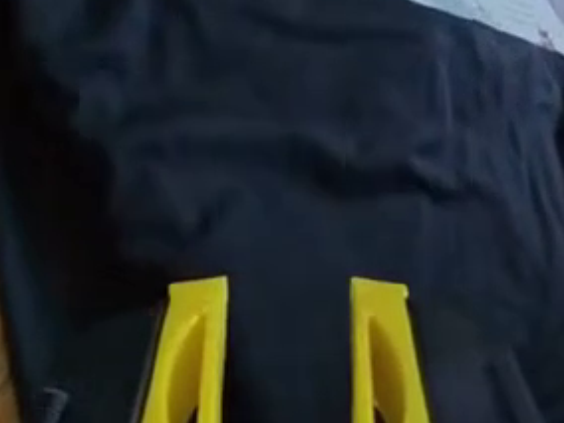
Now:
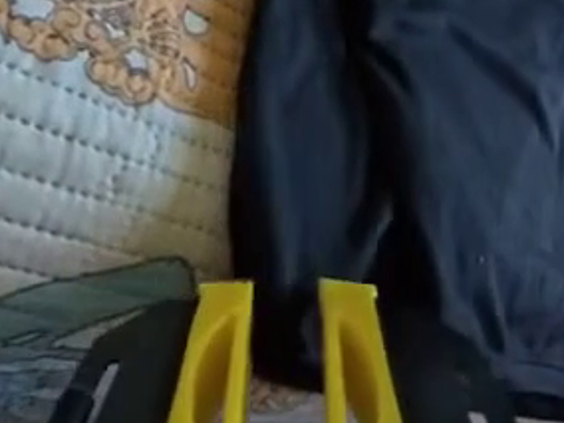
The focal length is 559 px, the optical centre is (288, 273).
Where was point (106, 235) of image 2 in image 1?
out of view
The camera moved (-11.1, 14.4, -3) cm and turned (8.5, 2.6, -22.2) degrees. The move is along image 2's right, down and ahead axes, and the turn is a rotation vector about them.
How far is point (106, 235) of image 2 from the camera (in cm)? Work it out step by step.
Match in image 1: out of view, so can't triangulate
Estimated depth ≈ 16.3 cm
